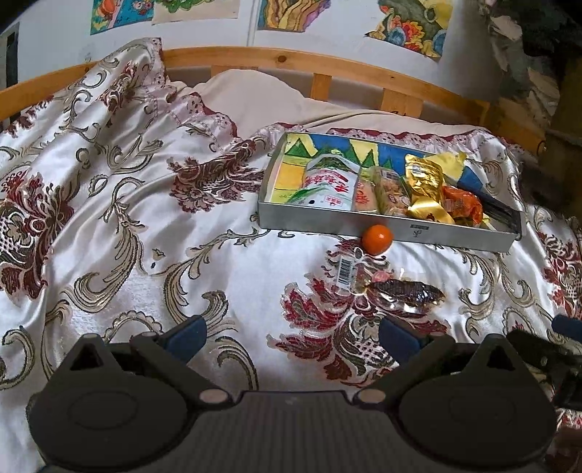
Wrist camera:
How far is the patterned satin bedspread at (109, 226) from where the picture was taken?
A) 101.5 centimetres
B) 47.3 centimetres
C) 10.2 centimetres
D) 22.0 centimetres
D
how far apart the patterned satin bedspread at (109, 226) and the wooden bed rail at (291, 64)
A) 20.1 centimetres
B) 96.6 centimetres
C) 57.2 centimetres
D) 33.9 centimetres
C
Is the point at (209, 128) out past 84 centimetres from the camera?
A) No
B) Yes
A
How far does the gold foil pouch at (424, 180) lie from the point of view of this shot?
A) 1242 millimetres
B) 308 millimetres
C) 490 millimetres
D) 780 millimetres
B
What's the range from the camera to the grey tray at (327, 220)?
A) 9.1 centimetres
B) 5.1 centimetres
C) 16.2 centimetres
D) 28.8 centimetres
D
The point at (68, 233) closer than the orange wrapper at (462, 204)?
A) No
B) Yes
B
